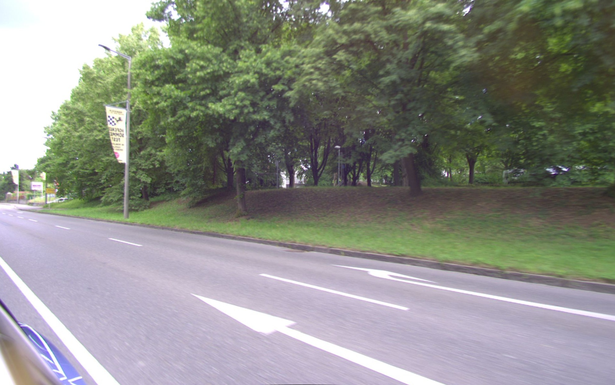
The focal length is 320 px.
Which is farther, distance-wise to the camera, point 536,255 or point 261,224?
point 261,224

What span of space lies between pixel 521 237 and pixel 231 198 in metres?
18.4

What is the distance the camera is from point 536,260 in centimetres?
649

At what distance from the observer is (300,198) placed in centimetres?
1868

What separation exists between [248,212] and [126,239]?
6.61m

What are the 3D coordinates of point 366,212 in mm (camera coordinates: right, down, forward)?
(2806, 907, 13967)

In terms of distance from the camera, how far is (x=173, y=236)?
46.5 ft

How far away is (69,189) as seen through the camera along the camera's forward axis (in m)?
49.2

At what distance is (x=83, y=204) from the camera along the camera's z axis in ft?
153

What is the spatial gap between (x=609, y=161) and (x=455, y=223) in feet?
54.0

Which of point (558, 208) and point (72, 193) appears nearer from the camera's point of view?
point (558, 208)

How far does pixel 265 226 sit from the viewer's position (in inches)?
566

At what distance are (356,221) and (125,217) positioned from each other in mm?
20281

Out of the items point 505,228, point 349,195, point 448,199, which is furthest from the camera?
point 349,195

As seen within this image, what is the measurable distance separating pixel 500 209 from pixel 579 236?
2717 mm

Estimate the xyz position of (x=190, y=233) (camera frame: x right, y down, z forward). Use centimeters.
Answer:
(-507, 185, 1441)

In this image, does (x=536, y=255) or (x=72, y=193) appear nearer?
(x=536, y=255)

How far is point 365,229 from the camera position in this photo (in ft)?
40.1

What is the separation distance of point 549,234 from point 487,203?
10.0ft

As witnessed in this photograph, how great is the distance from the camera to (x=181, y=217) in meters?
21.6

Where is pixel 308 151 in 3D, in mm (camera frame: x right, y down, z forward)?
(315, -2047, 16921)

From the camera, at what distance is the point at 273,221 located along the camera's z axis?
15.4m

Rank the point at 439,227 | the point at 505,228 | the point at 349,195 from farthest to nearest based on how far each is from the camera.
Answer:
the point at 349,195 → the point at 439,227 → the point at 505,228
